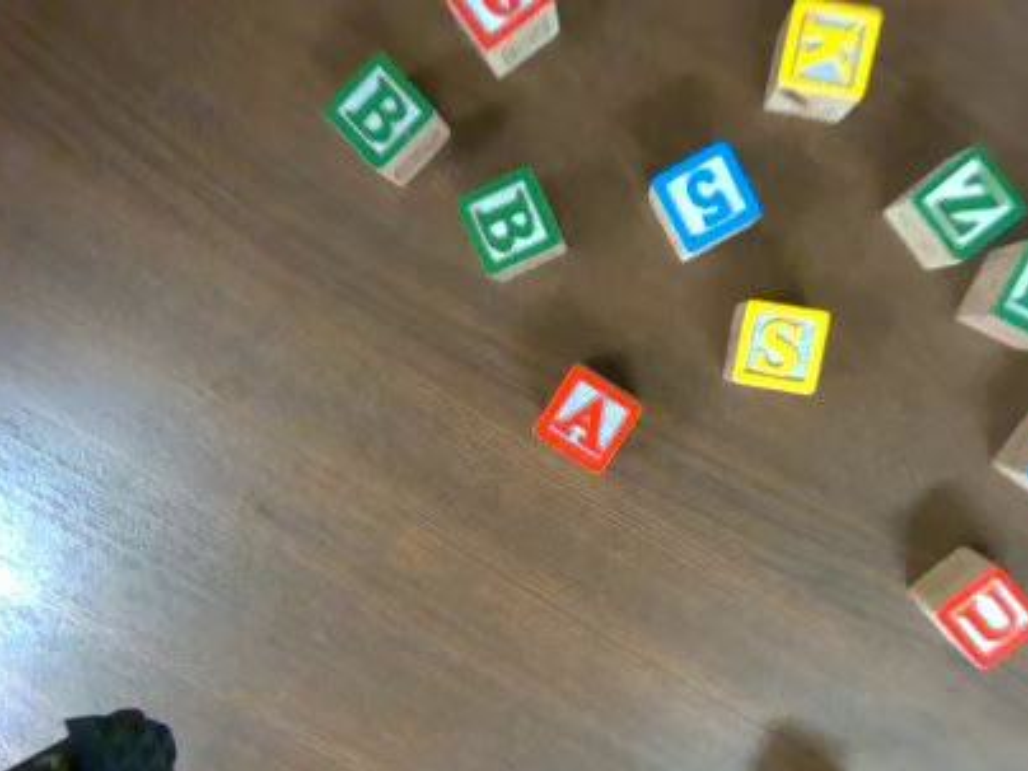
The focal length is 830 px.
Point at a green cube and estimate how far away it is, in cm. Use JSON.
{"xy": [515, 232], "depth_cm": 29.8}
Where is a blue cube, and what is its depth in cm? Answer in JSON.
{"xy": [708, 207], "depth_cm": 29.3}
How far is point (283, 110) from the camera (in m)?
0.33
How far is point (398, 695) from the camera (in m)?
0.36
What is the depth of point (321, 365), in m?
0.34
